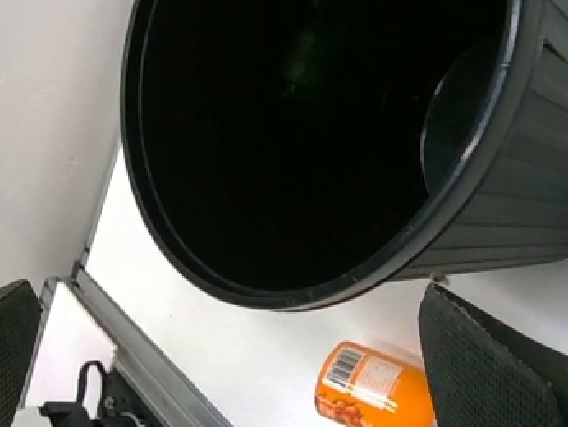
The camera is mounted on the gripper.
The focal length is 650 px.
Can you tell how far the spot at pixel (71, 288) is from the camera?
Roughly 94.5 cm from the viewpoint.

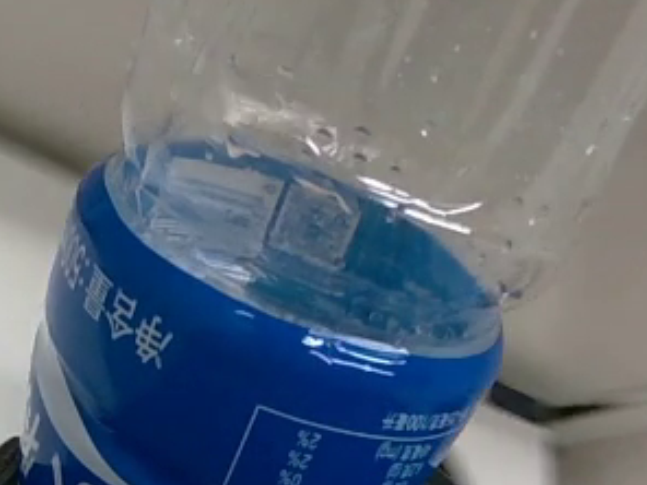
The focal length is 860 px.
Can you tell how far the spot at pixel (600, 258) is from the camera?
Roughly 69.7 cm from the viewpoint.

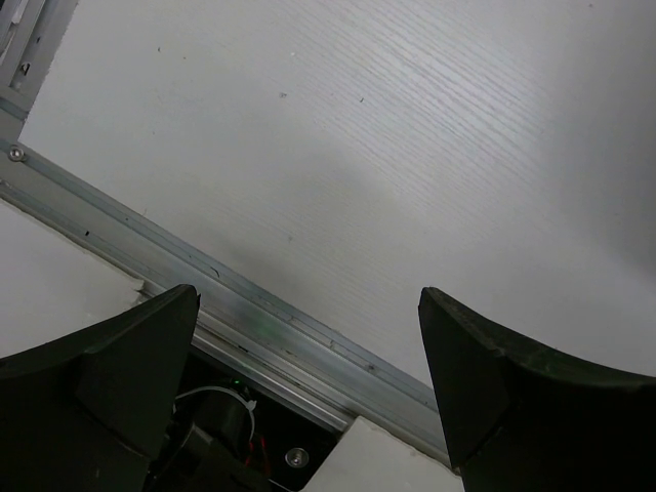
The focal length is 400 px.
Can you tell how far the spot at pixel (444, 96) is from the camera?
Roughly 28.5 cm from the viewpoint.

